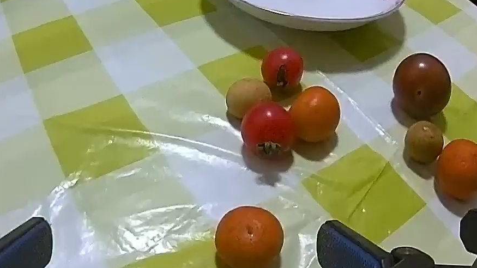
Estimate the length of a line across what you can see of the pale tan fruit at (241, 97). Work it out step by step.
Physical span ≈ 2.7 cm
Edges: (227, 108), (263, 83)
Span in the image = sqrt((263 - 227)^2 + (108 - 83)^2) = 44 px
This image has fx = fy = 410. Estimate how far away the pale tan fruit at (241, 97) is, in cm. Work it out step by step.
Depth = focal length * physical span / span in the image = 410 * 2.7 / 44 = 25.2 cm
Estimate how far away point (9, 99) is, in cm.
26.0
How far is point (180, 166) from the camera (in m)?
0.222
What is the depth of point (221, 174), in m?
0.219
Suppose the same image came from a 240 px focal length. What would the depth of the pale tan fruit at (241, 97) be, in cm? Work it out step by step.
Depth = focal length * physical span / span in the image = 240 * 2.7 / 44 = 14.7 cm
